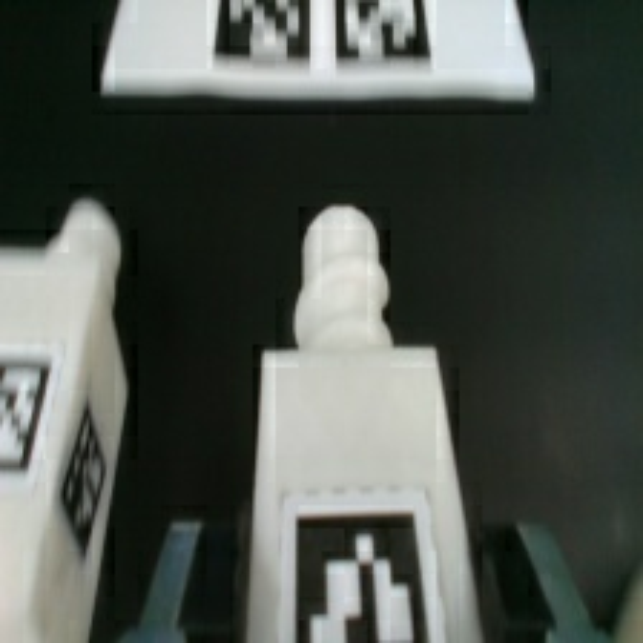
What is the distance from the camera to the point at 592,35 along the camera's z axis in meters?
0.24

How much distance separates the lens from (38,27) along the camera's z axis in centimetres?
23.4

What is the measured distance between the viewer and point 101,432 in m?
0.15

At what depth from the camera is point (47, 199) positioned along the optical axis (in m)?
0.20

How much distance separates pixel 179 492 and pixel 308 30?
15.1cm

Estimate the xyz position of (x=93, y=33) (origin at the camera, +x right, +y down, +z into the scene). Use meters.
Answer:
(-0.119, -0.081, 0.233)

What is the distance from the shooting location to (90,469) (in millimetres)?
139

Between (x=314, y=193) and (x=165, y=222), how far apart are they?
0.06 meters

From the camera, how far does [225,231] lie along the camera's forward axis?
19.2cm

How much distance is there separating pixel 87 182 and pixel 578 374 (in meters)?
0.21

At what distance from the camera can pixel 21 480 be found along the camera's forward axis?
0.389 ft

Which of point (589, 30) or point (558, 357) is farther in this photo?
point (589, 30)

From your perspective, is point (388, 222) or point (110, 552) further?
point (388, 222)

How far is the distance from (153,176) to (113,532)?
0.298 ft

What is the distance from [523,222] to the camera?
0.20m

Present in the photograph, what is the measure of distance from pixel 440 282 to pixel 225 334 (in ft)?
0.29

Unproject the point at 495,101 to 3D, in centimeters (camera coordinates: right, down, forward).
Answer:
(8.3, -5.9, 22.3)

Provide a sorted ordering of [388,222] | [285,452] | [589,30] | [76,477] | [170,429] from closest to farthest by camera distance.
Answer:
[285,452] < [76,477] < [170,429] < [388,222] < [589,30]

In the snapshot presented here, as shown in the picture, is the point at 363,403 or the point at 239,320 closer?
the point at 363,403

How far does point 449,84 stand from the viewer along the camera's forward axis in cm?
22.7

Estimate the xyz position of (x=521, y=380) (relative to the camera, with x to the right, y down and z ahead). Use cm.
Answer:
(7.4, 1.4, 17.2)

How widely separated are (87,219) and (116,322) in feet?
0.08

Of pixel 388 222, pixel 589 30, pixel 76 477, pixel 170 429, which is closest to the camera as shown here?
pixel 76 477
